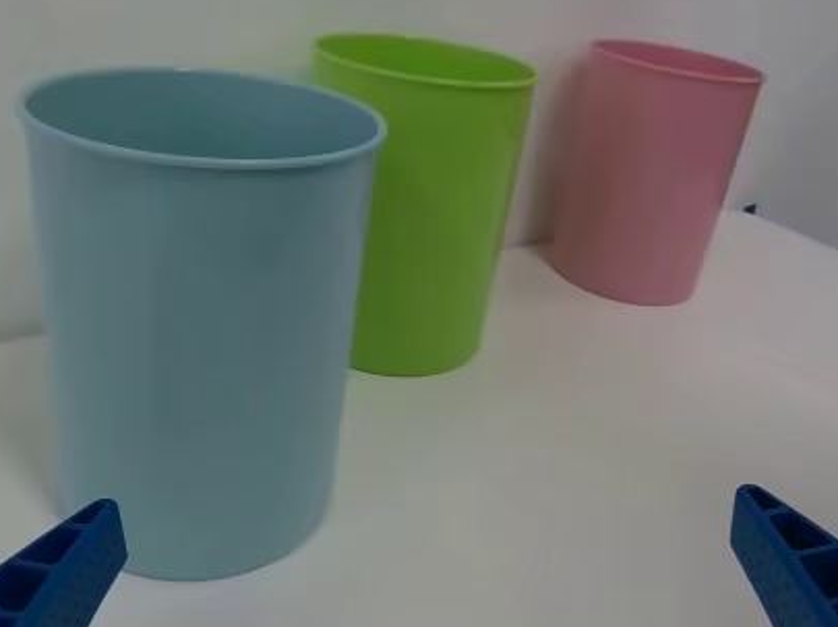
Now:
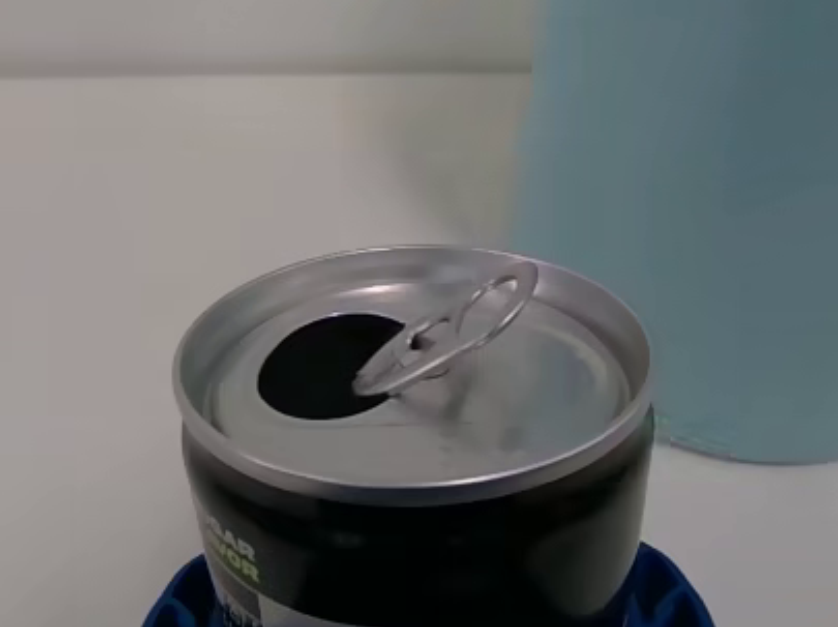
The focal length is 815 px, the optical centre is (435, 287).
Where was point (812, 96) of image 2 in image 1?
[170, 392]
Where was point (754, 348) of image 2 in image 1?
[193, 513]
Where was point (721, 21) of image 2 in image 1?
[118, 364]
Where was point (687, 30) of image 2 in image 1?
[106, 367]
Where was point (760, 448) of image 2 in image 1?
[221, 566]
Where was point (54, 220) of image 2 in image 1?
out of view
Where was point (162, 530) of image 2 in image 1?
out of view
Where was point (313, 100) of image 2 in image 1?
out of view
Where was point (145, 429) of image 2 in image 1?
out of view
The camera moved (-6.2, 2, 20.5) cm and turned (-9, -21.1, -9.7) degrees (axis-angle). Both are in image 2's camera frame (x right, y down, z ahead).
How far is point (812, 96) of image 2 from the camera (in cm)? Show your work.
Match in image 1: (170, 392)
Lens distortion: small
With the camera's turn undone = (170, 392) rotated by (9, 21.1, 9.7) degrees = (476, 242)
Parallax in x = 476 − 812 = -336 px
Pixels from centre = 476 − 435 = 41 px
Depth = (focal length × move right − pixels from centre × move ahead) / parallax = (815 × (-6.2) − 41 × 20.5) / (-336) = (-5053 − 840.5) / (-336) = -5893.5 / (-336) = 17.5 cm
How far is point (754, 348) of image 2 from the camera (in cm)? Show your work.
Match in image 1: (193, 513)
Lens distortion: small
With the camera's turn undone = (193, 513) rotated by (9, 21.1, 9.7) degrees = (480, 356)
Parallax in x = 480 − 754 = -274 px
Pixels from centre = 480 − 435 = 45 px
Depth = (focal length × move right − pixels from centre × move ahead) / parallax = (815 × (-6.2) − 45 × 20.5) / (-274) = (-5053 − 922.5) / (-274) = -5975.5 / (-274) = 21.8 cm
